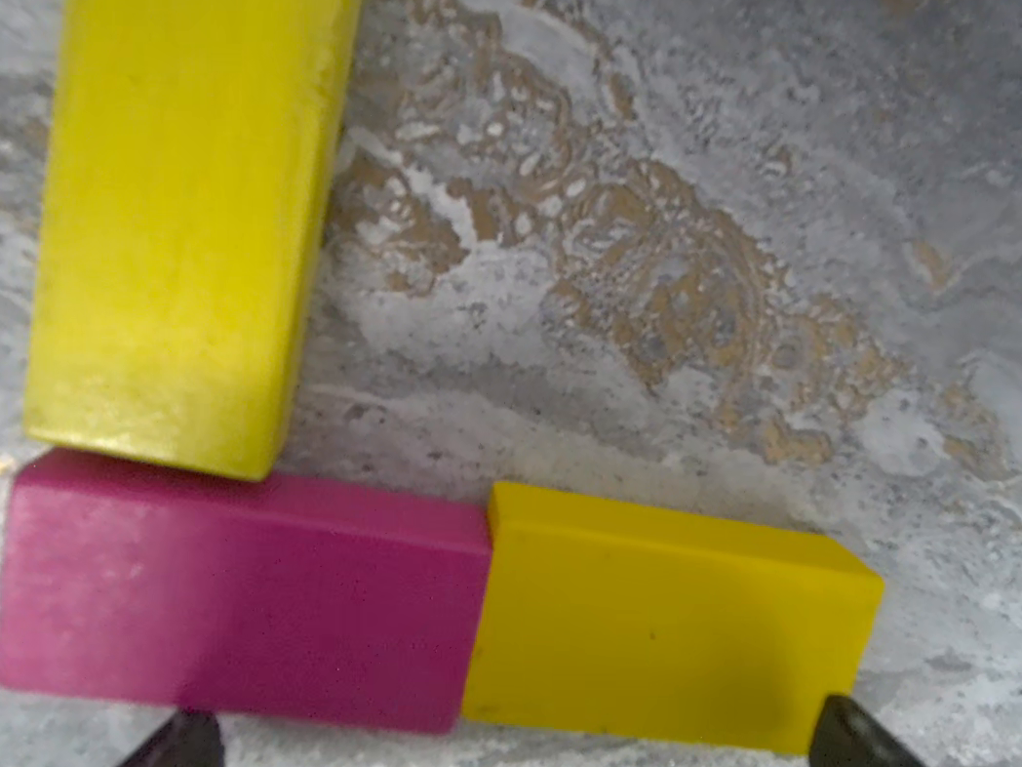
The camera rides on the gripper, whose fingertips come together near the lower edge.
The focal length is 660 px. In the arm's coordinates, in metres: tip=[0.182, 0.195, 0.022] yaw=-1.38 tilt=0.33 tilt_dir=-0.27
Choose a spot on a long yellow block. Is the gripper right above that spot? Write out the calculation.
Long yellow block: pixel (198, 124)
Spot straight below the gripper: (529, 729)
Error right in the picture ≈ -0.040 m
Error up in the picture ≈ 0.078 m
Picture right, in the arm's axes = (cos(yaw), sin(yaw)) = (cos(-1.38), sin(-1.38)) = (0.190, -0.982)
Picture up, in the arm's axes = (-sin(yaw), cos(yaw)) = (0.982, 0.190)
Move = error right × picture right + error up × picture up = -0.040 × (0.190, -0.982) + 0.078 × (0.982, 0.190) = (0.069, 0.054) m
New position = tip + move = (0.182, 0.195) + (0.069, 0.054) = (0.251, 0.249) m
Length of the move = √(0.069² + 0.054²) = 0.088 m
Lined up (within 0.02 m)? 0.088 ≥ 0.02, so no
